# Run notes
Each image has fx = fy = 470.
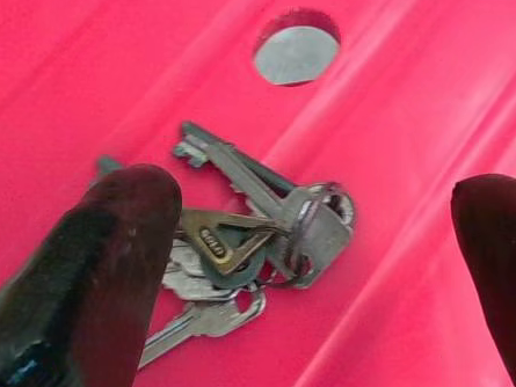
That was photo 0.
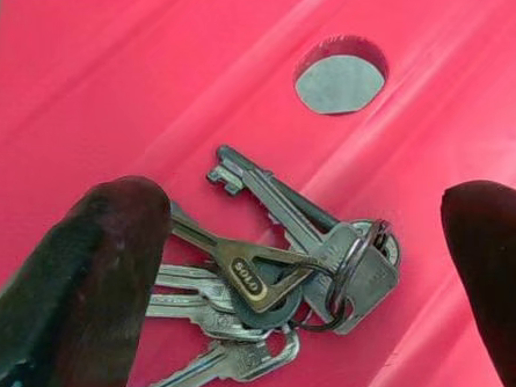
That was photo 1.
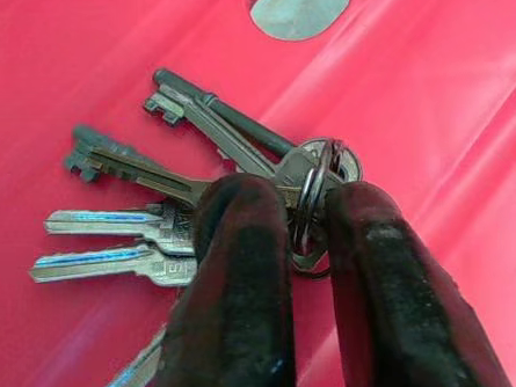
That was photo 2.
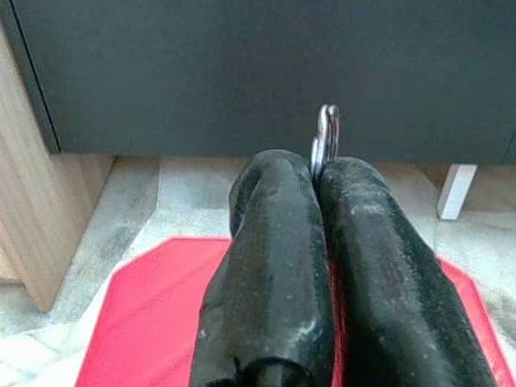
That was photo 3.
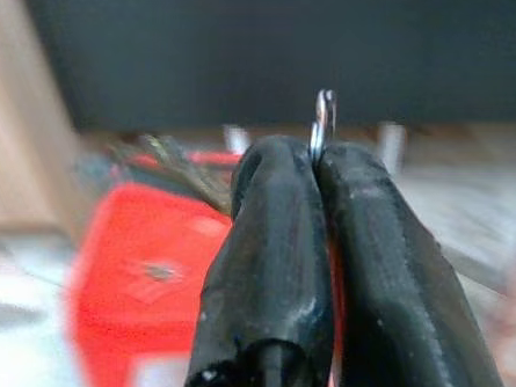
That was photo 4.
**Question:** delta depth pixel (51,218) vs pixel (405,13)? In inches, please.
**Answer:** 6.8

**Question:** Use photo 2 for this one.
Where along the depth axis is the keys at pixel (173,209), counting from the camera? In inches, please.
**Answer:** 4.6

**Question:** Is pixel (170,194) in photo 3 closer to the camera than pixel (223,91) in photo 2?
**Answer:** no

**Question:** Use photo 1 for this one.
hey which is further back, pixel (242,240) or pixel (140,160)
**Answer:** pixel (140,160)

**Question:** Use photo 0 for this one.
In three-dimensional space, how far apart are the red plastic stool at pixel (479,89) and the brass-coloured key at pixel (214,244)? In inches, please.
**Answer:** 4.0

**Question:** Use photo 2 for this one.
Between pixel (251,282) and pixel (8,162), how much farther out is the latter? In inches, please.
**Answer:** 2.9

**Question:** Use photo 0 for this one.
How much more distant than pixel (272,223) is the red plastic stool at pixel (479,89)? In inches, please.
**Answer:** 0.8

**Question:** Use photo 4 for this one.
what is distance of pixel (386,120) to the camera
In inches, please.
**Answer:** 41.0

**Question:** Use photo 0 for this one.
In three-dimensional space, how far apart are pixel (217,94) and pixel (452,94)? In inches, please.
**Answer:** 3.1

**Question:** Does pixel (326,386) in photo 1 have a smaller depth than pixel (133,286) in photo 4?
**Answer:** yes

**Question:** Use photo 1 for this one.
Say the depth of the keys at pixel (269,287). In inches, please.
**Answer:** 4.7

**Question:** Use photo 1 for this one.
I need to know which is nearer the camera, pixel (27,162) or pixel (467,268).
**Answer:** pixel (467,268)

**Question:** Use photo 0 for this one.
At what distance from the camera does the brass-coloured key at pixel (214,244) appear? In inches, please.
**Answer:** 4.9

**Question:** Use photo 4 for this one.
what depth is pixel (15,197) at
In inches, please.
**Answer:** 39.8

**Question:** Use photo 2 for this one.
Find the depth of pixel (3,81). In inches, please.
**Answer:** 5.6

